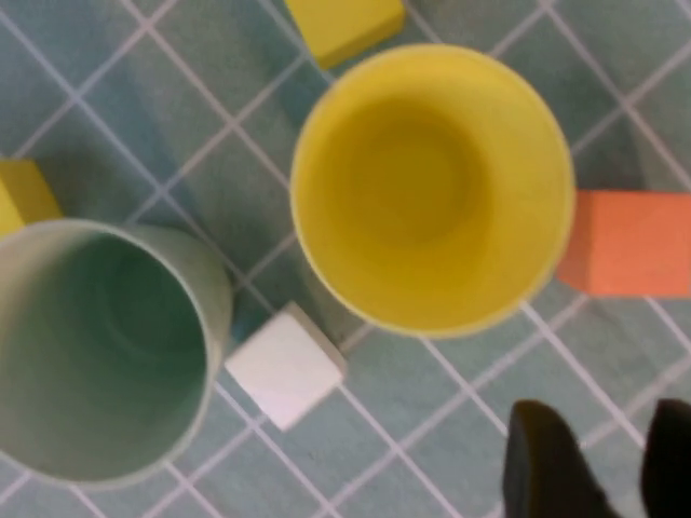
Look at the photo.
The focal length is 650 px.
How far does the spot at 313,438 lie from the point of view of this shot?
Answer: Maybe 29.3 cm.
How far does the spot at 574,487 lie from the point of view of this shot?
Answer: Maybe 8.5 cm.
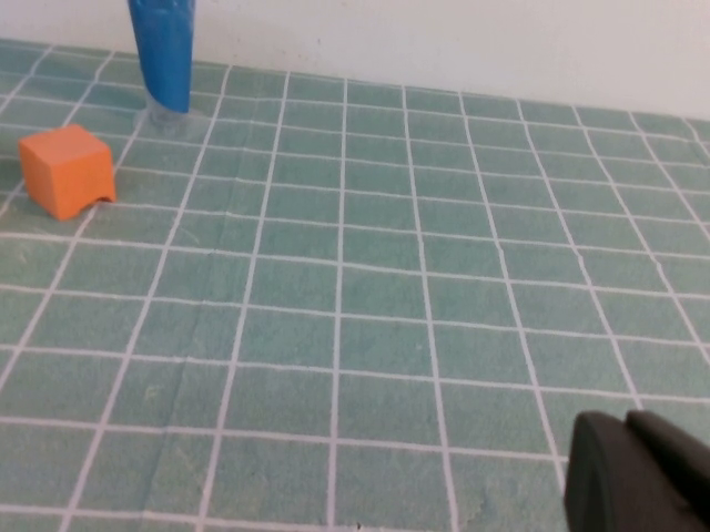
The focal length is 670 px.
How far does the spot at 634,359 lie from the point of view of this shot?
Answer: Maybe 36.0 cm.
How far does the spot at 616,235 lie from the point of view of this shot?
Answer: Maybe 44.8 cm.
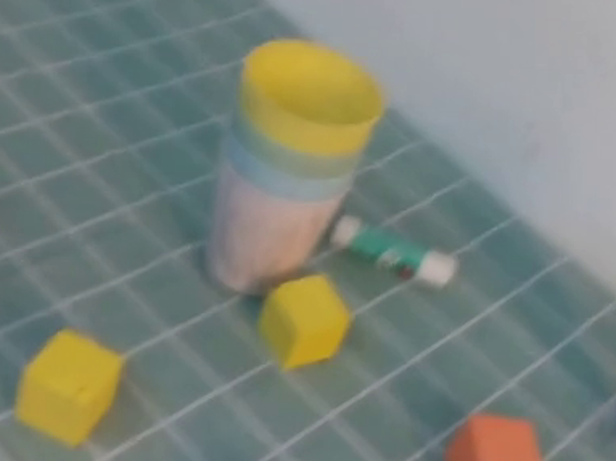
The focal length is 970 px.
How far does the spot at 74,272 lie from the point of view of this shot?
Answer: Maybe 55.2 cm.
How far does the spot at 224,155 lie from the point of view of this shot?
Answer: Maybe 54.3 cm.
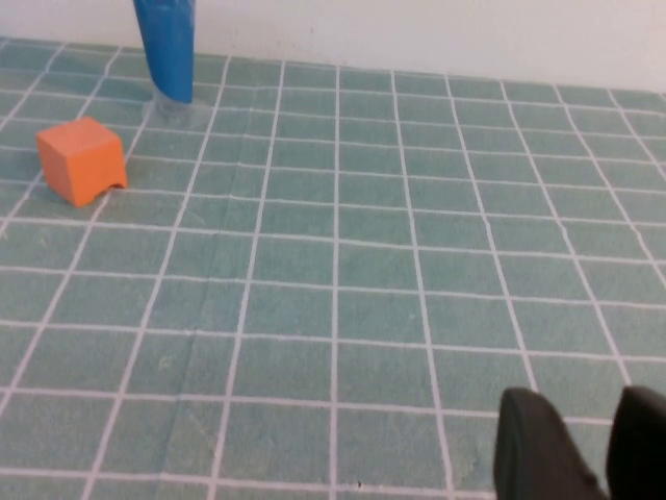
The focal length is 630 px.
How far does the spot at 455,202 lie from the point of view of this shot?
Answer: Maybe 43.3 cm.
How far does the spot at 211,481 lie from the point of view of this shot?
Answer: Maybe 26.2 cm.
